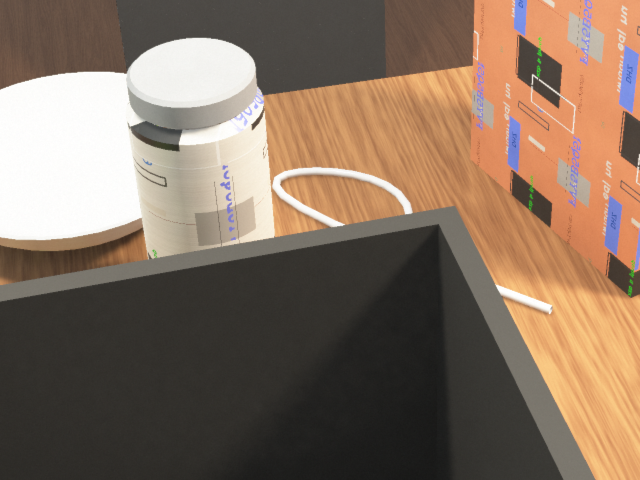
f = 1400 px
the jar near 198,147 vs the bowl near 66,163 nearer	jar
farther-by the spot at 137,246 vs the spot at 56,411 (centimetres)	26.0
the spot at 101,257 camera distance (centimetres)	77.8
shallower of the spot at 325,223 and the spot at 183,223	spot at 183,223
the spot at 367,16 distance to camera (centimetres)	195.2
